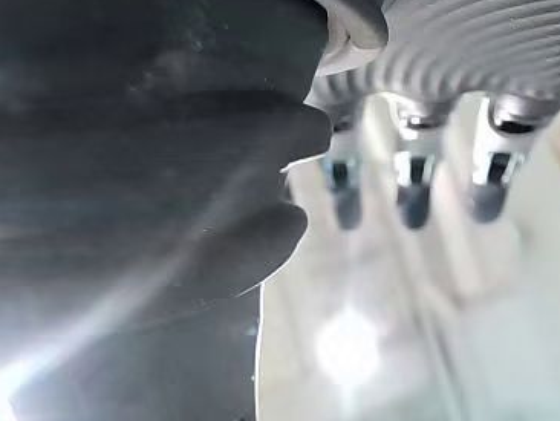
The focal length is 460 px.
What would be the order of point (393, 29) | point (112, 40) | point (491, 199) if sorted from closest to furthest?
point (112, 40) < point (393, 29) < point (491, 199)

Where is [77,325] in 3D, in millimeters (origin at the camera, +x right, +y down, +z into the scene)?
(-26, 15, 65)

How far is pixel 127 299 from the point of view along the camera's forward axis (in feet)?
0.21

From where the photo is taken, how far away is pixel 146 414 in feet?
0.23

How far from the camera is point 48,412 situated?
0.234 feet

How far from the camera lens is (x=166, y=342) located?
0.07 m

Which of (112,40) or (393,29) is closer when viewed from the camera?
(112,40)

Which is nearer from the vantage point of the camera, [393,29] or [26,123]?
[26,123]

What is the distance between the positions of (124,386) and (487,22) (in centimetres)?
7.9

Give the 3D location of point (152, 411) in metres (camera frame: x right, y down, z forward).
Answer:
(-0.020, 0.031, 0.072)

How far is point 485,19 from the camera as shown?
0.07 m

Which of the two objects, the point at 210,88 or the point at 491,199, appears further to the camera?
the point at 491,199

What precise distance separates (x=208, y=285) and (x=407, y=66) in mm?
56

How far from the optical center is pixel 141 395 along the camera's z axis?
0.07 metres

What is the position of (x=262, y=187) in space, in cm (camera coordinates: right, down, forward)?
(-0.2, -0.3, 6.7)

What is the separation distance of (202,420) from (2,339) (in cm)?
3.1

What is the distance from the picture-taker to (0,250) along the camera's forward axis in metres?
0.06

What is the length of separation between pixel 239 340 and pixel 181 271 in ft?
0.07

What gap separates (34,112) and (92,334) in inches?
1.16

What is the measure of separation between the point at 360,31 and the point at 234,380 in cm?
5.7

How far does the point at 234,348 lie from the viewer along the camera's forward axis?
7.8 centimetres

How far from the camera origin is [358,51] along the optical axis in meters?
0.07

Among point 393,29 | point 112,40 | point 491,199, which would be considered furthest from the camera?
point 491,199
